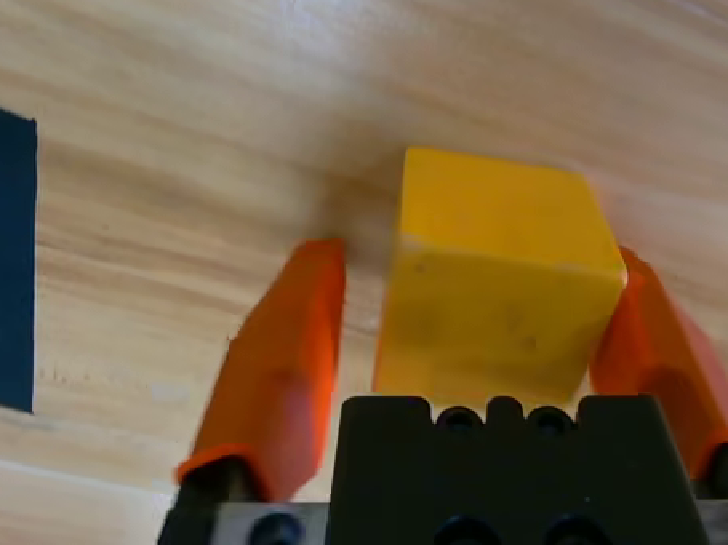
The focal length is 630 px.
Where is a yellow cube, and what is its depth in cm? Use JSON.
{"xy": [506, 283], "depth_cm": 11.0}
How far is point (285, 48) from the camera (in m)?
0.125
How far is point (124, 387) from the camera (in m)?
0.181
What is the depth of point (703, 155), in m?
0.137
